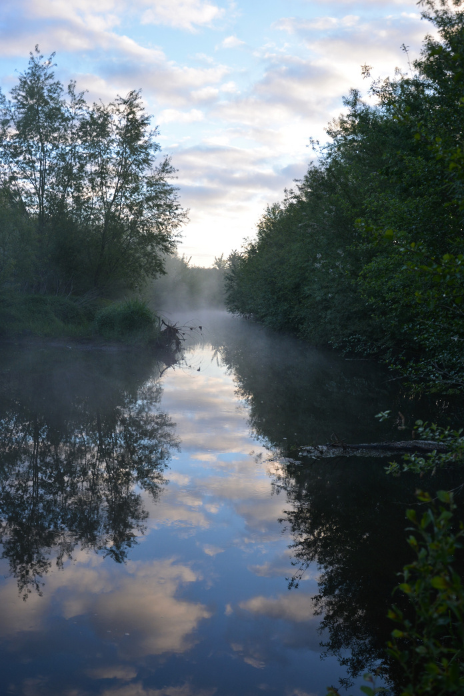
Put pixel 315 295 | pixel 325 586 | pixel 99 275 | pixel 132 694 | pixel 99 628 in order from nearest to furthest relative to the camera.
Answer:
pixel 132 694 → pixel 99 628 → pixel 325 586 → pixel 315 295 → pixel 99 275

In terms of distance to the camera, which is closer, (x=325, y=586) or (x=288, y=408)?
(x=325, y=586)

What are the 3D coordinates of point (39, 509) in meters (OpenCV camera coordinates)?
(-2.24, 1.88, 6.28)

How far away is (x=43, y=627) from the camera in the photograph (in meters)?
4.04

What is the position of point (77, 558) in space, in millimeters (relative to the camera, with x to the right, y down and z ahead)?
(-1477, 2005, 5152)

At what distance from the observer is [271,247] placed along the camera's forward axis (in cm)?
4326

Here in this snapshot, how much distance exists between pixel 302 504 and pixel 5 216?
2038 centimetres

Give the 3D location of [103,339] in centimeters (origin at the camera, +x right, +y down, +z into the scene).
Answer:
(-595, -41, 2496)

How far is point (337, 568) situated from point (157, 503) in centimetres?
244

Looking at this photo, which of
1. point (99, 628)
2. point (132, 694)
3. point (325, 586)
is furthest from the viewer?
point (325, 586)

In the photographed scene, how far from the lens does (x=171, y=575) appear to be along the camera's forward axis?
4926mm

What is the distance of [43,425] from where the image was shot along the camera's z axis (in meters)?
10.0

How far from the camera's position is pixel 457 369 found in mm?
10098

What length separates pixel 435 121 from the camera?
9.09m

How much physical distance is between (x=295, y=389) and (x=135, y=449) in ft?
24.3

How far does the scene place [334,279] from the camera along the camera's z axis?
2143cm

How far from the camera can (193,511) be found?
21.4 feet

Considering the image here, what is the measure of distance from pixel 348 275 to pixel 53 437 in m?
11.4

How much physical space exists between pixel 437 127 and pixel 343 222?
41.1ft

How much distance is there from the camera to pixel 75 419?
1062 cm

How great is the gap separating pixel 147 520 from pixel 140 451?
2726 millimetres

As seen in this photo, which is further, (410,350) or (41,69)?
(41,69)

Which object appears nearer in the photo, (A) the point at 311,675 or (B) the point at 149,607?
(A) the point at 311,675
